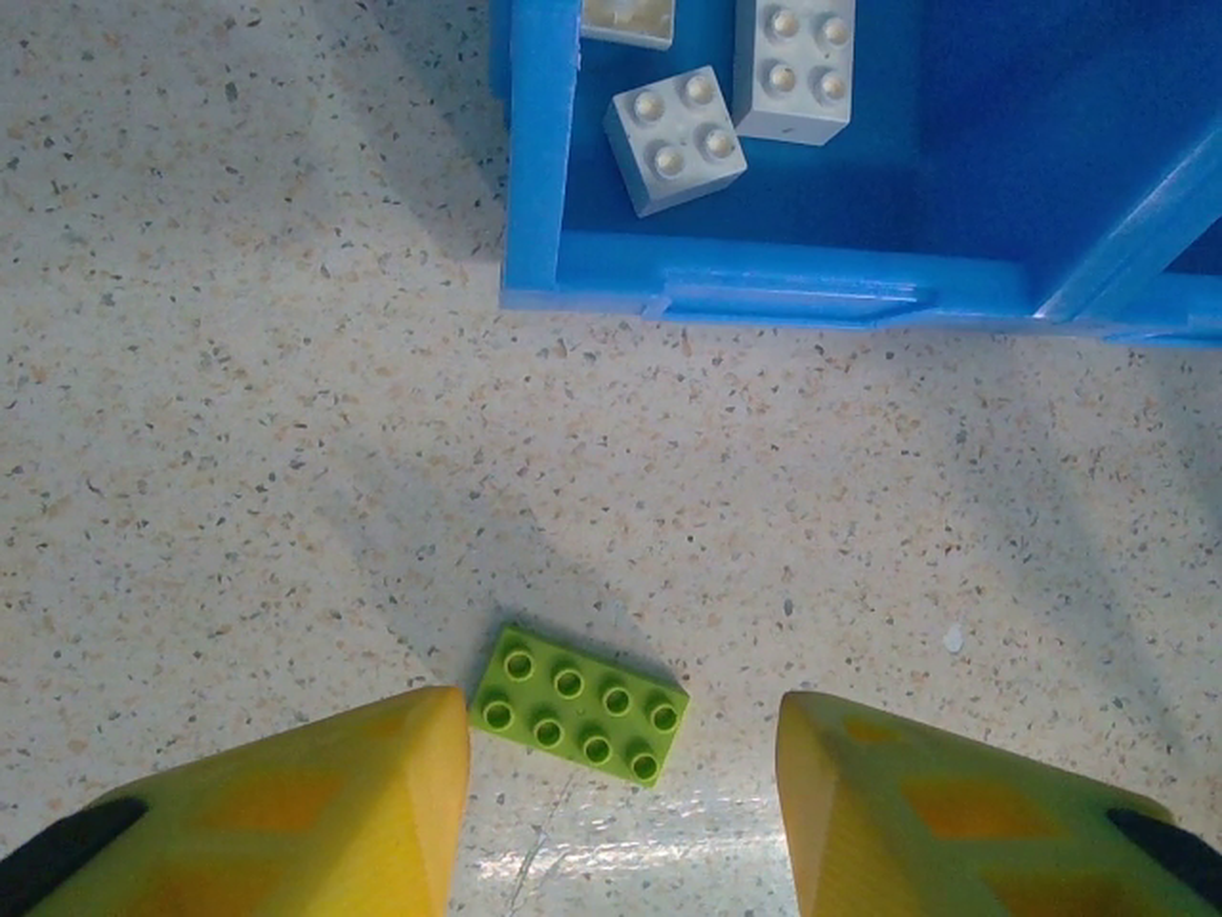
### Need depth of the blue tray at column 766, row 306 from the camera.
Close to 20.1 cm.

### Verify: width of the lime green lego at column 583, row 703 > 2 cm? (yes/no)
yes

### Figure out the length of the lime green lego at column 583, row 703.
I'd put the lime green lego at column 583, row 703 at 6.3 cm.

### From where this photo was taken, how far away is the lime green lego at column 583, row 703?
Its depth is about 22.7 cm.

